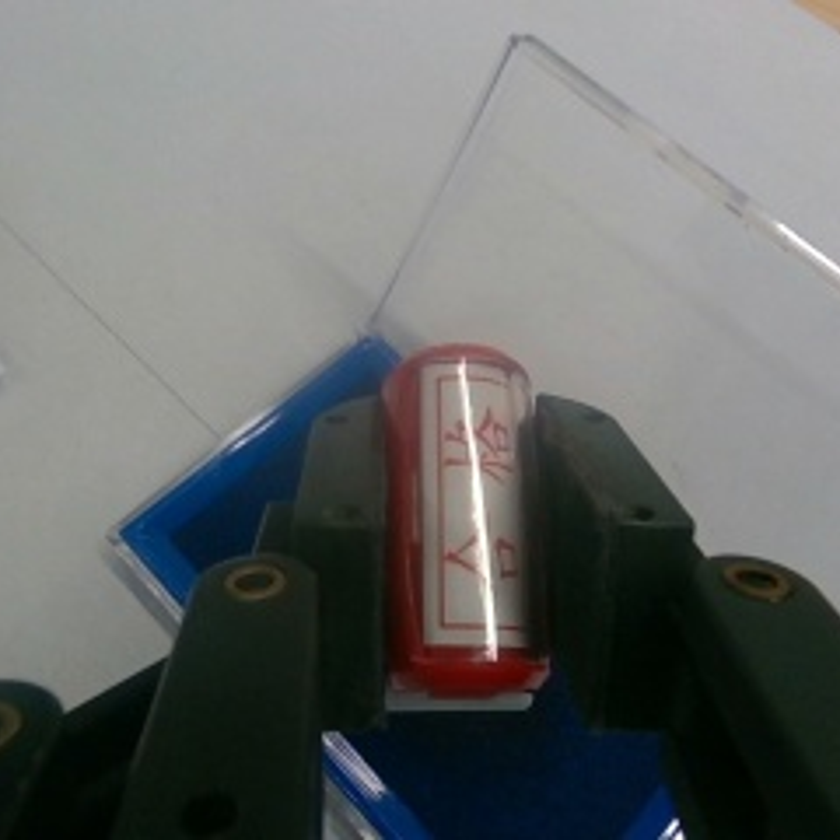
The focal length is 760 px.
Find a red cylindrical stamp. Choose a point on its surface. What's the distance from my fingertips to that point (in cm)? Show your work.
Where the fingertips would meet: pixel (450, 477), depth ≈ 11.2 cm
Red cylindrical stamp: pixel (467, 652), depth ≈ 8.7 cm
Forward = object depth - fingertip depth = 8.7 - 11.2 = -2.5 cm
Right of the fingertips ≈ 0.0 cm
Down from the fingertips ≈ 1.8 cm
Total distance = sqrt(forward^2 + right^2 + down^2) = sqrt((-2.5)^2 + 0.0^2 + 1.8^2) = 3.1 cm
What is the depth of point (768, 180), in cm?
26.7
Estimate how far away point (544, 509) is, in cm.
9.5
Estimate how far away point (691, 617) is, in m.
0.07
